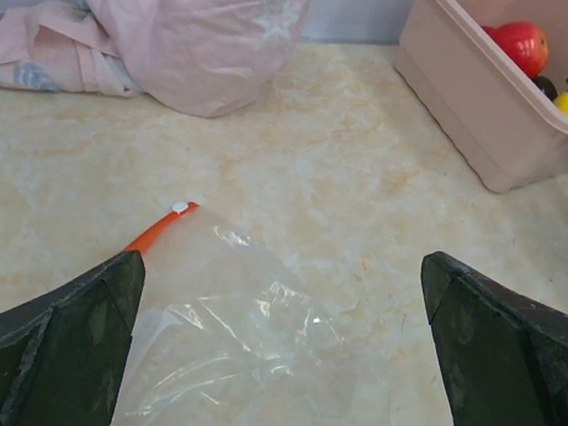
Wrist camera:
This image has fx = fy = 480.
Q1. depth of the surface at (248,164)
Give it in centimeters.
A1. From the viewpoint of this photo, the surface at (248,164) is 53.2 centimeters away.

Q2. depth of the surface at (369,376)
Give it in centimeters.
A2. From the viewpoint of this photo, the surface at (369,376) is 42.8 centimeters away.

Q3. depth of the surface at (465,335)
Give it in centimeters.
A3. From the viewpoint of this photo, the surface at (465,335) is 11.5 centimeters away.

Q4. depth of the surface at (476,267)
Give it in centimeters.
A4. From the viewpoint of this photo, the surface at (476,267) is 51.9 centimeters away.

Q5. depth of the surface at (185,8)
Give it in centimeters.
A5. From the viewpoint of this photo, the surface at (185,8) is 42.8 centimeters away.

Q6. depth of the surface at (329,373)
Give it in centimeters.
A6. From the viewpoint of this photo, the surface at (329,373) is 42.2 centimeters away.

